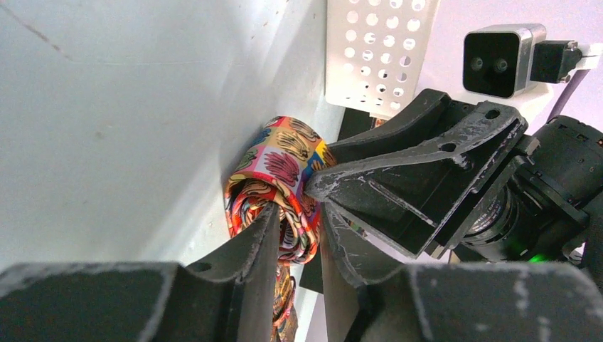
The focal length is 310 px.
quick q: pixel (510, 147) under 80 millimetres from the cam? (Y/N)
N
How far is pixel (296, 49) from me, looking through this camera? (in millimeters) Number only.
205
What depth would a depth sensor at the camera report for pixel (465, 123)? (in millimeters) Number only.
174
